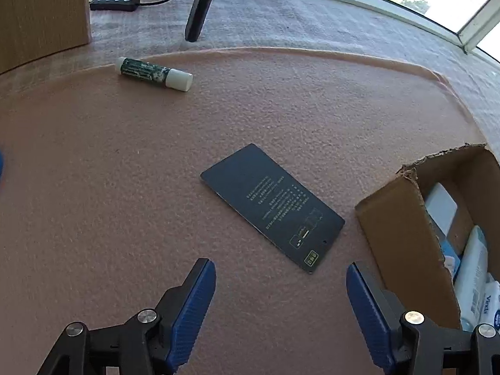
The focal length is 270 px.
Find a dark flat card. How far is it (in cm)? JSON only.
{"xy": [272, 206], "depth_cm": 18.2}
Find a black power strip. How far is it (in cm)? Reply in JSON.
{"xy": [114, 3], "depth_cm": 20.8}
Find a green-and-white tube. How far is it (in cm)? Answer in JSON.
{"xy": [154, 73], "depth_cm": 17.9}
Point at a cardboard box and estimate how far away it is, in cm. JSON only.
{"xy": [403, 219], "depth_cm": 15.5}
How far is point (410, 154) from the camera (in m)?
0.259
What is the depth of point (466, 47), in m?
0.610
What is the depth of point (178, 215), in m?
0.158
